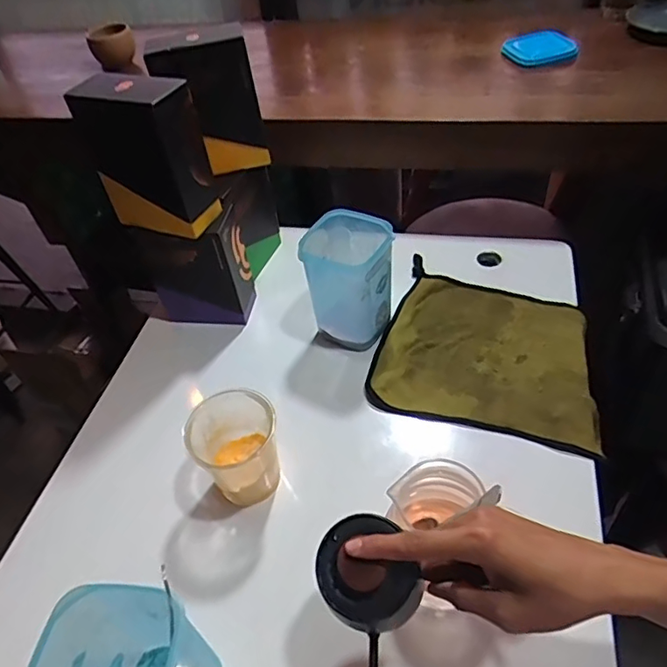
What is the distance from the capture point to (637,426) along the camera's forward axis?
966 millimetres

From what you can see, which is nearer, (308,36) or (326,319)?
(326,319)

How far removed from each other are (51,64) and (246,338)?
0.717m

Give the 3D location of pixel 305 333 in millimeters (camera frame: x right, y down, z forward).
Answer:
(-38, 1, 725)

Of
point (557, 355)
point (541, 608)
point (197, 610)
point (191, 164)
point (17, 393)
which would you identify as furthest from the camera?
point (17, 393)

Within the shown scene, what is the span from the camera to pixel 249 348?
725 millimetres

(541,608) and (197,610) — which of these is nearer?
(541,608)

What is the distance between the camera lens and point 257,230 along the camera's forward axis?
0.816 m

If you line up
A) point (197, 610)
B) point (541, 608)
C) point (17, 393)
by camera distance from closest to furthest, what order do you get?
point (541, 608) < point (197, 610) < point (17, 393)

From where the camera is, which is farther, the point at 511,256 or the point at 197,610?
the point at 511,256

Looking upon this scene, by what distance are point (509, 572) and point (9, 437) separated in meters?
1.807

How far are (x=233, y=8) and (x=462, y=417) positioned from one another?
1051mm

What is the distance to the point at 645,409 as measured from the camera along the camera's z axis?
3.059ft

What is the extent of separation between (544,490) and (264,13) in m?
1.007

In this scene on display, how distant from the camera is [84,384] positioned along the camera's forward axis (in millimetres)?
1520

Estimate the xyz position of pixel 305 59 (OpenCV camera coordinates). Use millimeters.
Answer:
(-55, -530, 1064)

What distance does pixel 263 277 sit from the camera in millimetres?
800

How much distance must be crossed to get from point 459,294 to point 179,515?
434 millimetres

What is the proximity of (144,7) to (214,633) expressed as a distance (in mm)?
1303

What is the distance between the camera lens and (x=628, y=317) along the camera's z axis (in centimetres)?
95.3

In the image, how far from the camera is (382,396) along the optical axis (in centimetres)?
63.7

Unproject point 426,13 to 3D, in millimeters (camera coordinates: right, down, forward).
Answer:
(174, -599, 1026)

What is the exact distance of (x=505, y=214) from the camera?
114.3cm
